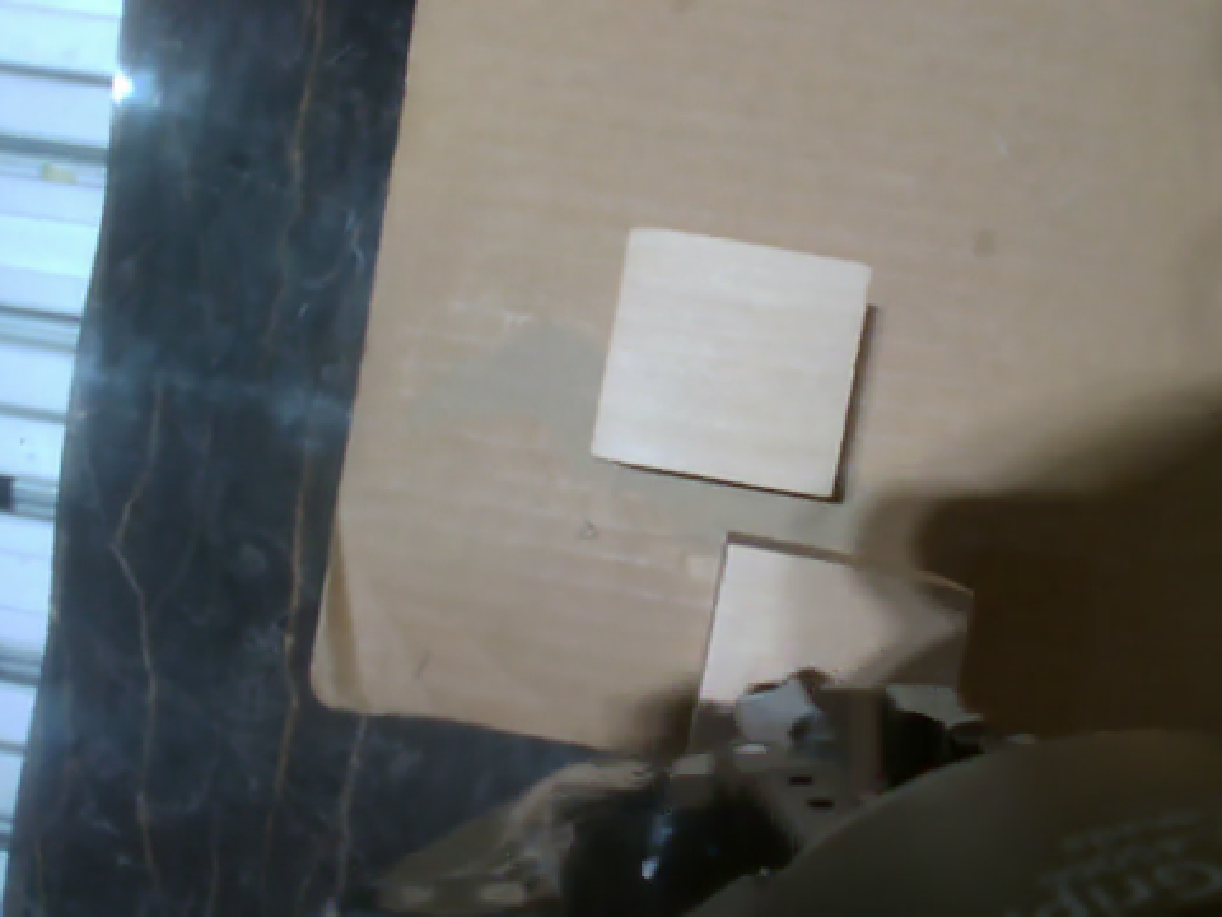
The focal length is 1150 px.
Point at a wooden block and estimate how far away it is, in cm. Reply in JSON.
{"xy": [737, 340], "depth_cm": 23.2}
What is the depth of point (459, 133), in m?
0.290
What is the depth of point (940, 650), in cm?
22.8
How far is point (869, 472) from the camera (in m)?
0.281
